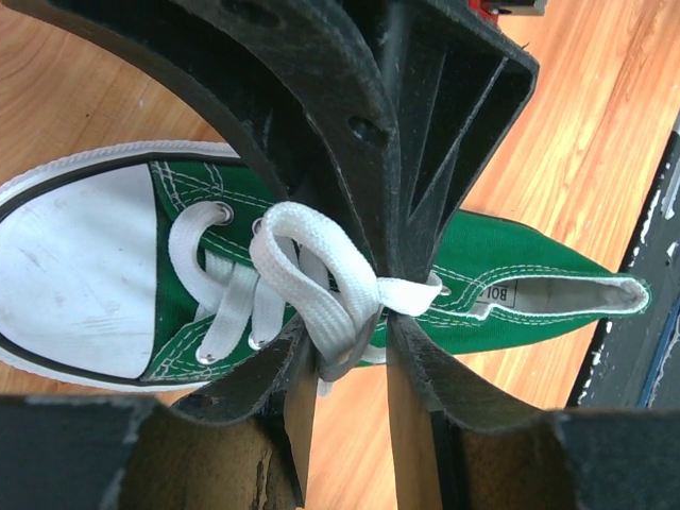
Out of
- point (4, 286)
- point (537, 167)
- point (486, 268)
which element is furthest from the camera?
point (537, 167)

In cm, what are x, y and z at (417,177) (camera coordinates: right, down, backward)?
(2.0, -1.9, -11.6)

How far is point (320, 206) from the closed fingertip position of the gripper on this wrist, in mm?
39

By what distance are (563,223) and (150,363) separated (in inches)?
9.79

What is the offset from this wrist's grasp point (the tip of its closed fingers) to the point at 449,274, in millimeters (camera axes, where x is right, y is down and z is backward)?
(40, -11, -35)

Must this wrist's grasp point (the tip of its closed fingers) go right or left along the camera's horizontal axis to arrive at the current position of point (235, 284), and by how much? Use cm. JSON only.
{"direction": "left", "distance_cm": 3.9}

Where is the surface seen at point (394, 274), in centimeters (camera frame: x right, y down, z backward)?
(1.5, 0.5, -12.7)

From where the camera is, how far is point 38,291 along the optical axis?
13.6 centimetres

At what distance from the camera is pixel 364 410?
0.760 ft

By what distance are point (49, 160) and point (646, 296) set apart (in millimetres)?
249

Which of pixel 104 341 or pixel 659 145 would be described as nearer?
pixel 104 341

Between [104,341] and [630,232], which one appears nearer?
[104,341]

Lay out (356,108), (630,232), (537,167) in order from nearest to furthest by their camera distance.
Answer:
(356,108) < (537,167) < (630,232)

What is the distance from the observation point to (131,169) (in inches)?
6.10

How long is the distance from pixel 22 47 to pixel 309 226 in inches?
5.50

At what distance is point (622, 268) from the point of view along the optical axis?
31.1 cm

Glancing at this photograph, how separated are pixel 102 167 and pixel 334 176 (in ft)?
0.263

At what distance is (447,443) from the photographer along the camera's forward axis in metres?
0.055

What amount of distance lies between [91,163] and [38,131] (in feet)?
0.125

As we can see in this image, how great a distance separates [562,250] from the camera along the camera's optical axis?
211 millimetres

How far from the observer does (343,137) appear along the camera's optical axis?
0.094 m

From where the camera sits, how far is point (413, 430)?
8.2 cm

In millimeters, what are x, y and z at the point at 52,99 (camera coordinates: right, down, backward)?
(-106, -57, -172)

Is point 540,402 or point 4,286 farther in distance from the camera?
point 540,402

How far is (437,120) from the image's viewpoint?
116 millimetres

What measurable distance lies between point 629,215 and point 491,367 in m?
0.153

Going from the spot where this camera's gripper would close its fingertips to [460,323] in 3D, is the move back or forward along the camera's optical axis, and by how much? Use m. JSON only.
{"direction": "forward", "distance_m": 0.033}
